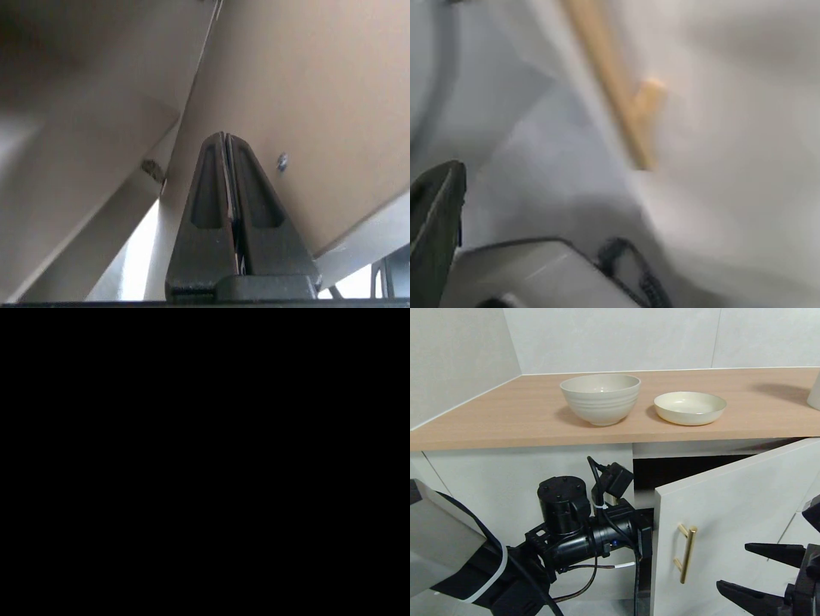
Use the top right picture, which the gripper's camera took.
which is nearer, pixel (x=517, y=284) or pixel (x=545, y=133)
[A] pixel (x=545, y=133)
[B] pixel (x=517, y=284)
[B]
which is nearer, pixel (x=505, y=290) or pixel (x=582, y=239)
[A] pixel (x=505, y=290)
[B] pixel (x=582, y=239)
[A]
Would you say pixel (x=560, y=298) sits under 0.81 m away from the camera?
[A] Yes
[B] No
[A]
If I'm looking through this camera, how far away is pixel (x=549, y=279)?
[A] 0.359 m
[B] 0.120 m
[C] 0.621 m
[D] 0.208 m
[C]
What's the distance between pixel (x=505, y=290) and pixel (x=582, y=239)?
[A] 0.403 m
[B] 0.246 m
[B]
